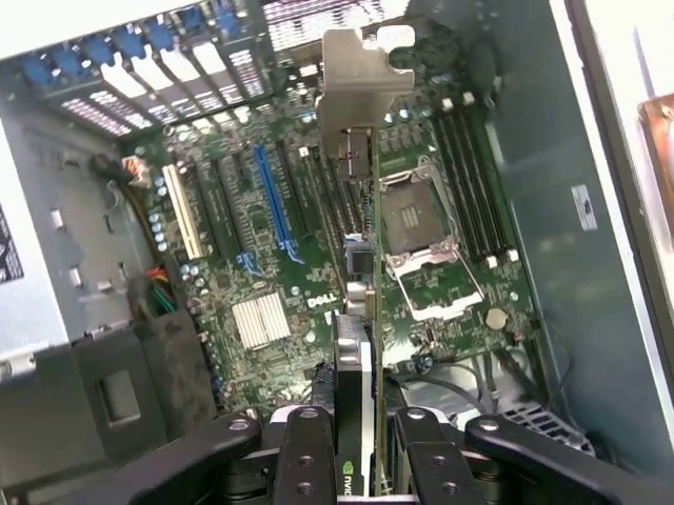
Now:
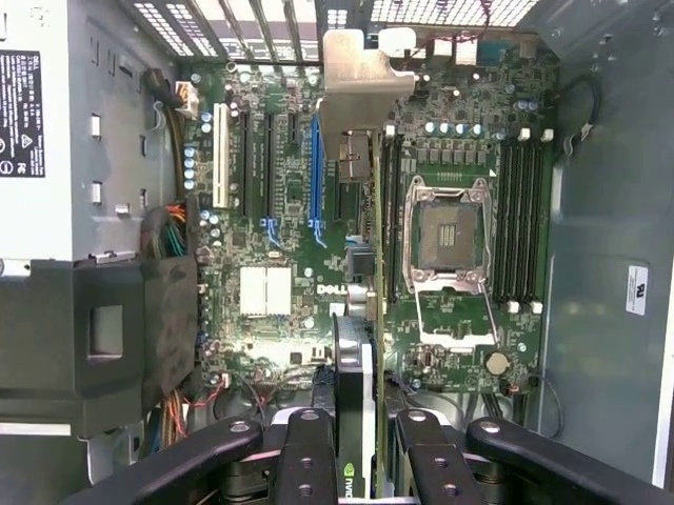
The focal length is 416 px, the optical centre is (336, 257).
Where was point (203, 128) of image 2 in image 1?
[160, 192]
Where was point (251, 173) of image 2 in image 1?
[215, 218]
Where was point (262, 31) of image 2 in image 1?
[183, 91]
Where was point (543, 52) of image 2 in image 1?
[438, 28]
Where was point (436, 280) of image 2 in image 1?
[413, 260]
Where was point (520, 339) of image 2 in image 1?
[510, 289]
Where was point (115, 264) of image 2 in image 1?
[111, 335]
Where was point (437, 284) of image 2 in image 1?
[415, 264]
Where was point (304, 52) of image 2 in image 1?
[228, 96]
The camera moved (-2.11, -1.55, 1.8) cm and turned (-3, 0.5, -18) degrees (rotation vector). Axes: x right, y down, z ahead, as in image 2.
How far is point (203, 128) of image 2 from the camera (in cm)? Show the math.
Match in image 1: (160, 192)
Lens distortion: small
Corrected for the turn = (160, 192) rotated by (3, -0.5, 18) degrees = (186, 117)
Parallax in x = 186 − 203 = -17 px
Pixels from centre = 186 − 336 = -150 px
Depth = (focal length × move right − pixels from centre × move ahead) ÷ parallax = (416 × (-2.11) − (-150) × 1.8) ÷ (-17) = (-877.76 − (-270)) ÷ (-17) = -607.76 ÷ (-17) = 35.8 cm
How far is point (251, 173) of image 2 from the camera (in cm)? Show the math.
Match in image 1: (215, 218)
Lens distortion: small
Corrected for the turn = (215, 218) rotated by (3, -0.5, 18) degrees = (232, 160)
Parallax in x = 232 − 251 = -19 px
Pixels from centre = 232 − 336 = -104 px
Depth = (focal length × move right − pixels from centre × move ahead) ÷ parallax = (416 × (-2.11) − (-104) × 1.8) ÷ (-19) = (-877.76 − (-187.2)) ÷ (-19) = -690.56 ÷ (-19) = 36.3 cm
